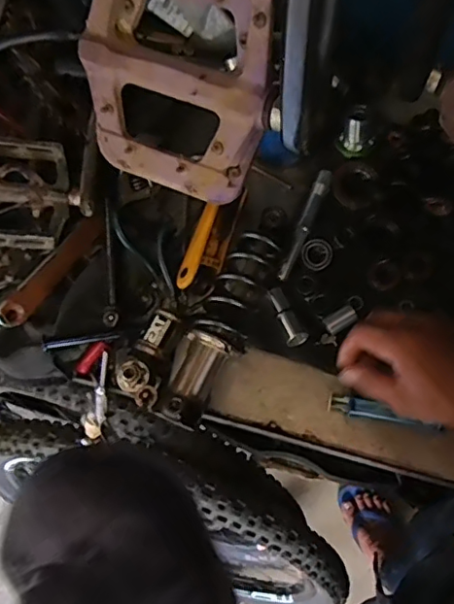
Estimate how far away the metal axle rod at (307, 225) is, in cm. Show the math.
Opposite edges: (328, 170), (279, 280)
Actual size ≈ 12.8 cm
Apparent size = √((328 - 279)² + (280 - 170)²) = 120 px
Focal length ≈ 540 px
Depth = focal length · actual size / apparent size = 540 · 12.8 / 120 = 57.6 cm
